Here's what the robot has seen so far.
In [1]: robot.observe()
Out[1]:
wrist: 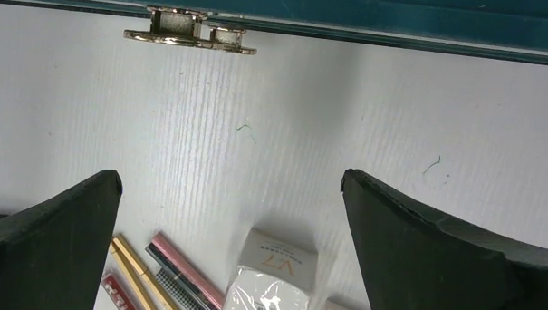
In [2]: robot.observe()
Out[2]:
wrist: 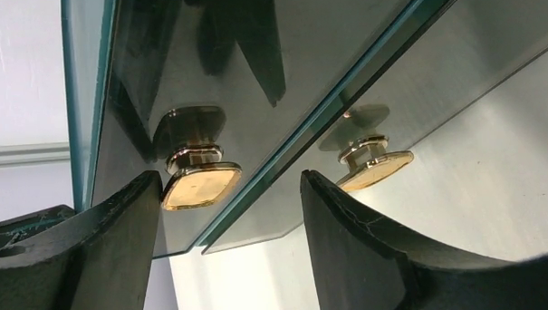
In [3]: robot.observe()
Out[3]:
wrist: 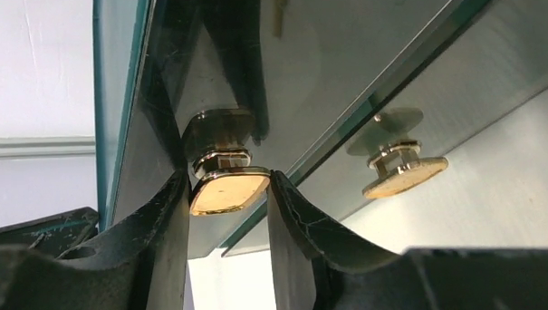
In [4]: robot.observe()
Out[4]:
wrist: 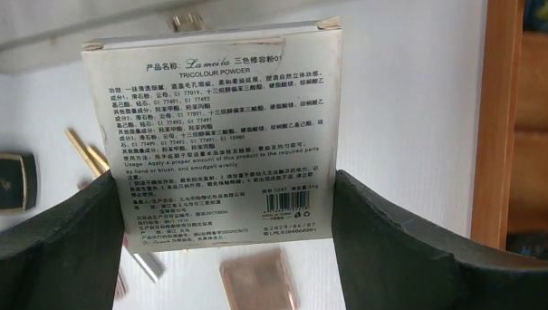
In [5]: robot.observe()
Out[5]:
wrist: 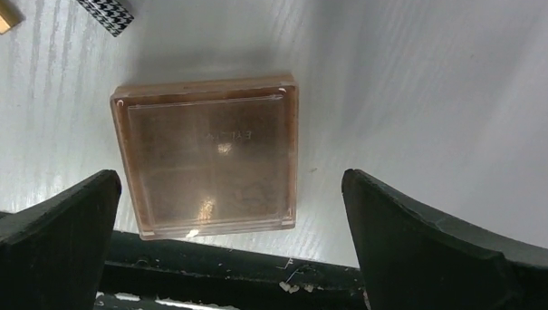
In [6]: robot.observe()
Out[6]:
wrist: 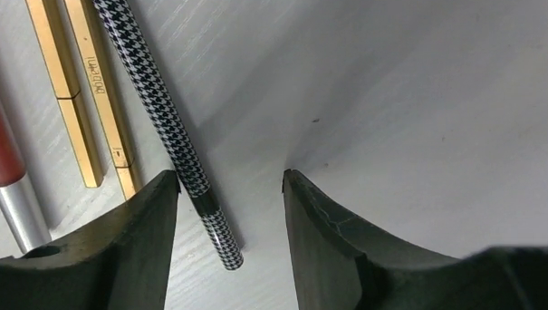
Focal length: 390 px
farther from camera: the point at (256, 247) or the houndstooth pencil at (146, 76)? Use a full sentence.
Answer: Ranking the point at (256, 247) and the houndstooth pencil at (146, 76) by depth, the farther comes out as the point at (256, 247).
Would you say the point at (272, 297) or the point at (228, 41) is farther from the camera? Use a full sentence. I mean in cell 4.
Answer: Between the point at (272, 297) and the point at (228, 41), the one lying at greater depth is the point at (272, 297).
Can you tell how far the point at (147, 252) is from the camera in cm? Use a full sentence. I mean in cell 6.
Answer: The estimated depth of the point at (147, 252) from the camera is 9.4 centimeters.
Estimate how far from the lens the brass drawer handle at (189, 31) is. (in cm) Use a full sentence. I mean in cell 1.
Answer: The distance between the lens and the brass drawer handle at (189, 31) is 15.1 centimeters.
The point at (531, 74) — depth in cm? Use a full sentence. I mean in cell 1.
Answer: The camera is separated from the point at (531, 74) by 26.4 centimeters.
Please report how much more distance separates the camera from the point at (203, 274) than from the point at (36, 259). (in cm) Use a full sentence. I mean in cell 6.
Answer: The extra depth of the point at (203, 274) over the point at (36, 259) is 12.7 centimeters.
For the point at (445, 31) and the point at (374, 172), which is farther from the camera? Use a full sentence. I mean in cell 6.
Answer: Given the point at (445, 31) and the point at (374, 172), the farther one from the lens is the point at (374, 172).
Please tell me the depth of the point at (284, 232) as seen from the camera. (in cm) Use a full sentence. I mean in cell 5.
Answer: The distance between the lens and the point at (284, 232) is 19.0 centimeters.
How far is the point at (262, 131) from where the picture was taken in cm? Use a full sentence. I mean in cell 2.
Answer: The z-distance from the camera to the point at (262, 131) is 14.3 centimeters.
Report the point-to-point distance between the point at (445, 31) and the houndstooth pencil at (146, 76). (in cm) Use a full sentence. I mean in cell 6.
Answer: The 3D distance between the point at (445, 31) and the houndstooth pencil at (146, 76) comes to 9.5 centimeters.
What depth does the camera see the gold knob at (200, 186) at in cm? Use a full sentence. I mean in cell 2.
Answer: The distance from the camera to the gold knob at (200, 186) is 14.3 centimeters.
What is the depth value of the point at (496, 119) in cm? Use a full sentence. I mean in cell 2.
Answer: In camera coordinates, the point at (496, 119) has a depth of 18.2 centimeters.
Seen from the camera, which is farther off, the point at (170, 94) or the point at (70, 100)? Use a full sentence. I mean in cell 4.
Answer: Ranking the point at (170, 94) and the point at (70, 100) by depth, the farther comes out as the point at (70, 100).
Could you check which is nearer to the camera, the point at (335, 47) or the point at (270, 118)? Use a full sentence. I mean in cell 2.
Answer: Of the point at (335, 47) and the point at (270, 118), the one in front from the camera's view is the point at (335, 47).
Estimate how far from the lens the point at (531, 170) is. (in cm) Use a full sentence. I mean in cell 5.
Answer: From where the picture was taken, the point at (531, 170) is about 18.8 centimeters away.
